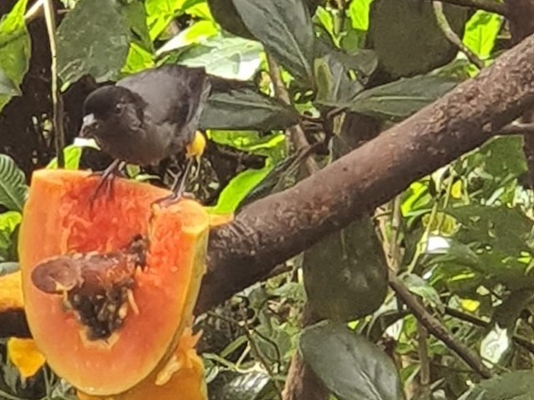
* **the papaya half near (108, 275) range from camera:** 1.4 m
